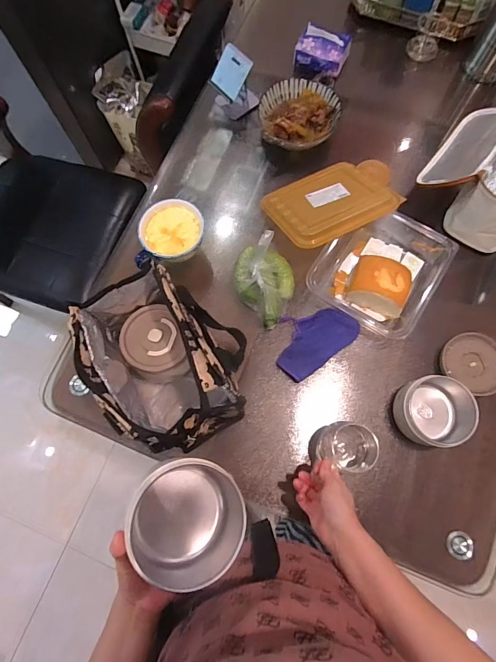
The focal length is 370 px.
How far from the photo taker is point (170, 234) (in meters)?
0.71

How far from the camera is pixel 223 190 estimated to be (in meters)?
0.90

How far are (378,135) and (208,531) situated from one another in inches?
48.83

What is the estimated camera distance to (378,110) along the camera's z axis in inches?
44.26

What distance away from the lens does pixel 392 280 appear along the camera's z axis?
0.66m

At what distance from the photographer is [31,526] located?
1.29 metres

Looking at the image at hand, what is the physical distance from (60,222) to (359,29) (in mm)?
1006

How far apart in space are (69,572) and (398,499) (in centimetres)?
118.9

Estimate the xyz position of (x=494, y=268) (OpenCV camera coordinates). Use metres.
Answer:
(0.560, -0.141, 0.834)

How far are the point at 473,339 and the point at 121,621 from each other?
699 millimetres

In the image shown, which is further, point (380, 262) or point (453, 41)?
point (453, 41)

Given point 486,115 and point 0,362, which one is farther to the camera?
point 0,362

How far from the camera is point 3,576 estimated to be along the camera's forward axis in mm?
1254

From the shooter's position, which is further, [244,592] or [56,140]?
[56,140]

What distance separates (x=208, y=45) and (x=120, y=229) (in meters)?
0.57

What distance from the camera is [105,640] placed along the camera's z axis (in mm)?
389

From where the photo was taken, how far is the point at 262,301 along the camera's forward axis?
0.70 metres

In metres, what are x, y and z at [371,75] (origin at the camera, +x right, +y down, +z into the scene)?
(0.356, -0.733, 1.056)

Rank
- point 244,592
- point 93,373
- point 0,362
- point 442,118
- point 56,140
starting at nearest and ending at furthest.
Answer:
point 244,592 → point 93,373 → point 442,118 → point 0,362 → point 56,140

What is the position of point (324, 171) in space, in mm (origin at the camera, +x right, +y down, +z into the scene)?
(162, -338, 780)

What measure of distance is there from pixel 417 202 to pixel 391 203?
9.90 inches

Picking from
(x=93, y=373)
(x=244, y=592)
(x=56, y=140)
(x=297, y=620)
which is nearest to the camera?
(x=297, y=620)

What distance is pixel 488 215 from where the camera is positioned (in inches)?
25.78
